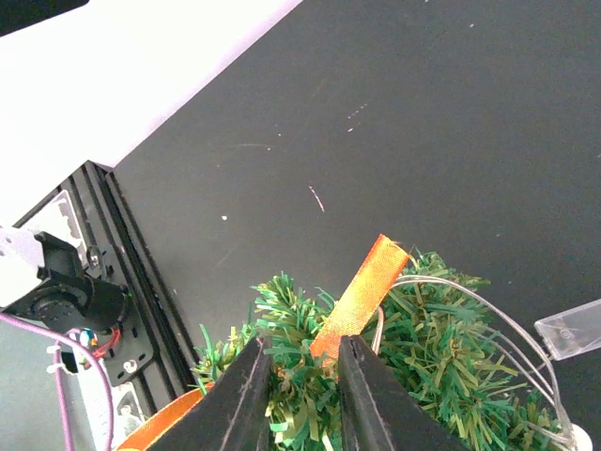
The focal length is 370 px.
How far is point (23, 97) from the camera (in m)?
0.547
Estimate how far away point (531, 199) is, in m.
0.358
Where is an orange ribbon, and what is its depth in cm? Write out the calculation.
Position in the image: (366, 291)
Edge pixels: (343, 293), (373, 313)
Apparent size = sqrt((373 - 343)**2 + (313 - 293)**2) = 36 px
Real size ~ 1.2 cm
Depth = focal length * real size / apparent size = 370 * 1.2 / 36 = 12.3 cm
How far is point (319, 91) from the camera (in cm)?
52.0
